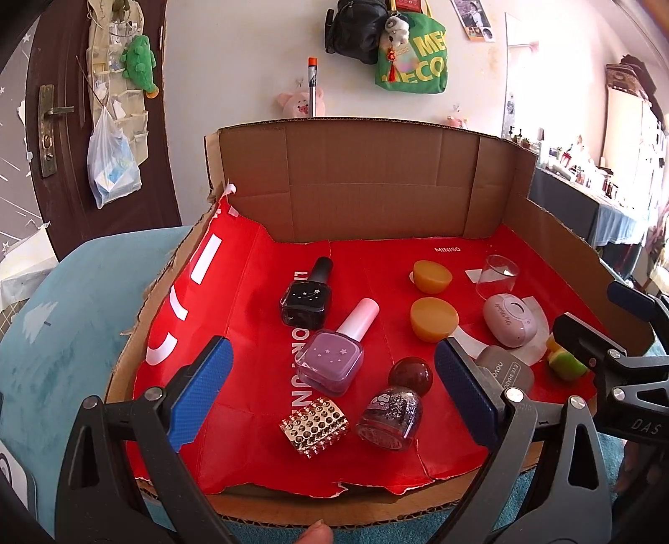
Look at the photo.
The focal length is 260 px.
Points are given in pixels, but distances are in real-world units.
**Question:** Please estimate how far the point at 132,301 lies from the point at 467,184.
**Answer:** ~389 millimetres.

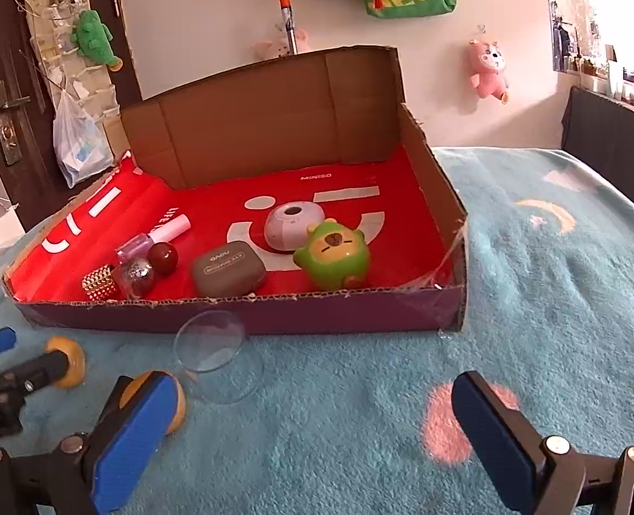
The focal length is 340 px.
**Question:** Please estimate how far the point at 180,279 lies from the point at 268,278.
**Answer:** ~74 millimetres.

